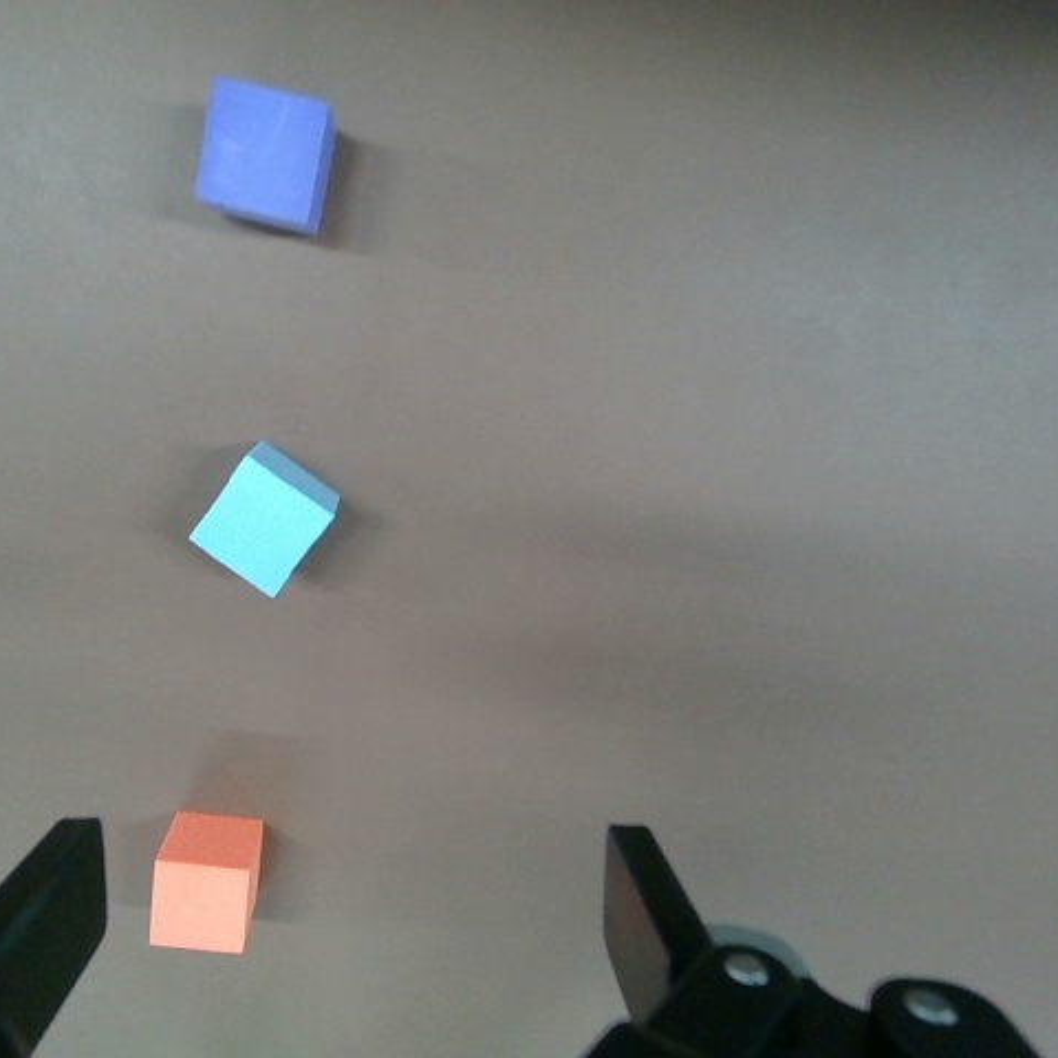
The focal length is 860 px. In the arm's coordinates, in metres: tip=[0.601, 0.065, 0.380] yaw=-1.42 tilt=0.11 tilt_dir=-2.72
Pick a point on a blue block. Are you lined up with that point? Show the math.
Blue block: pixel (270, 137)
Spot straight below the gripper: (378, 492)
Offset right in the picture: about -0.050 m
Offset up in the picture: about 0.198 m
Picture right, in the arm's axes = (cos(yaw), sin(yaw)) = (cos(-1.42), sin(-1.42)) = (0.150, -0.989)
Picture up, in the arm's axes = (-sin(yaw), cos(yaw)) = (0.989, 0.150)
Move = offset right * picture right + offset up * picture up = -0.050 * (0.150, -0.989) + 0.198 * (0.989, 0.150) = (0.188, 0.079) m
Goal = tip + move = (0.601, 0.065) + (0.188, 0.079) = (0.789, 0.144) m
Length of the move = sqrt(0.188^2 + 0.079^2) = 0.204 m
Lined up (within 0.02 m)? 0.204 >= 0.02, so no
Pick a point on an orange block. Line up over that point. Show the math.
Orange block: pixel (206, 865)
Spot straight below the gripper: (378, 492)
Offset right in the picture: about -0.115 m
Offset up in the picture: about -0.229 m
Picture right, in the arm's axes = (cos(yaw), sin(yaw)) = (cos(-1.42), sin(-1.42)) = (0.150, -0.989)
Picture up, in the arm's axes = (-sin(yaw), cos(yaw)) = (0.989, 0.150)
Move = offset right * picture right + offset up * picture up = -0.115 * (0.150, -0.989) + (-0.229) * (0.989, 0.150) = (-0.244, 0.079) m
Goal = tip + move = (0.601, 0.065) + (-0.244, 0.079) = (0.357, 0.144) m
Length of the move = sqrt((-0.244)^2 + 0.079^2) = 0.256 m
Lined up before the move (within 0.02 m)? 0.256 >= 0.02, so no
